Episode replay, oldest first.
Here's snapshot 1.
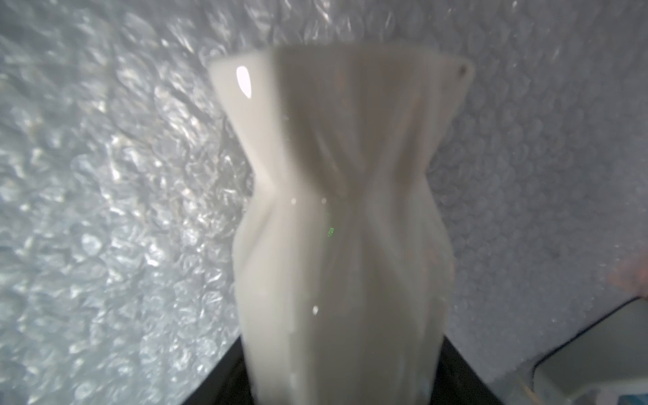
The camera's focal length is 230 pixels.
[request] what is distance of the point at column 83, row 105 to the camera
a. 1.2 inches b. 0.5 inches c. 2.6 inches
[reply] c.
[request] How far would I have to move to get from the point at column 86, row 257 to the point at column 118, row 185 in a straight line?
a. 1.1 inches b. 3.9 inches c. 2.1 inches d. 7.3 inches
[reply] a.
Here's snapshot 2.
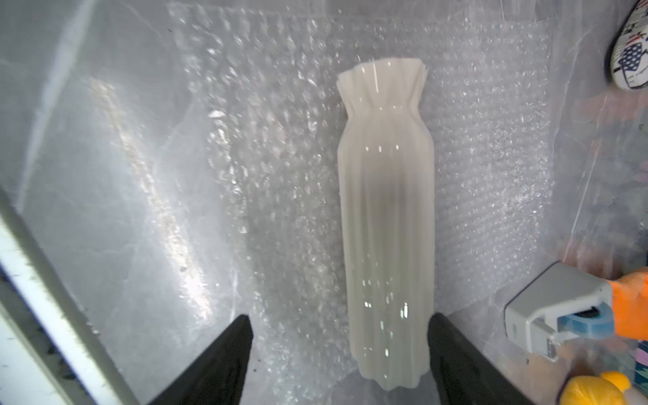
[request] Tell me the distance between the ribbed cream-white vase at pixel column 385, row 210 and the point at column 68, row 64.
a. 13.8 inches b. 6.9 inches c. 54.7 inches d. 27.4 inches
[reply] b.
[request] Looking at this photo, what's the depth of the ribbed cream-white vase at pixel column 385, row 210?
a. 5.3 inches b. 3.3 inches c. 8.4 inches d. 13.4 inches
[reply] a.
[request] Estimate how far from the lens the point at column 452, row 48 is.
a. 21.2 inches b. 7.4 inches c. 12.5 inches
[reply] b.
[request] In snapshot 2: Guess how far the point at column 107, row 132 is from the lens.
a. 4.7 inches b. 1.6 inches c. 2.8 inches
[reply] a.
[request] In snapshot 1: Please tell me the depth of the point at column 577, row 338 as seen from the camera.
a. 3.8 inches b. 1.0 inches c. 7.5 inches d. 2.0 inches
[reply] c.
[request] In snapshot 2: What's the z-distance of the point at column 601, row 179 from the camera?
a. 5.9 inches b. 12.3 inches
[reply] b.
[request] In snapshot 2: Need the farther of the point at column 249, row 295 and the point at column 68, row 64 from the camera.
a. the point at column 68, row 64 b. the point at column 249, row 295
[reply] b.
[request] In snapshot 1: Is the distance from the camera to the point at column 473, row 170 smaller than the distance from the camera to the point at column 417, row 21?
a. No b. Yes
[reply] a.
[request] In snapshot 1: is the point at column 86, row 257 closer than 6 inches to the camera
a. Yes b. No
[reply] a.
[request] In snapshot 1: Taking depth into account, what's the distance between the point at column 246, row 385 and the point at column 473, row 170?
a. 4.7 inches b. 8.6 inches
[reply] a.
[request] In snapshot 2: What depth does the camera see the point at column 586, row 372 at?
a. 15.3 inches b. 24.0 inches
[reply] a.
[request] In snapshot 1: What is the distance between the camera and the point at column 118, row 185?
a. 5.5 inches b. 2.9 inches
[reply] b.
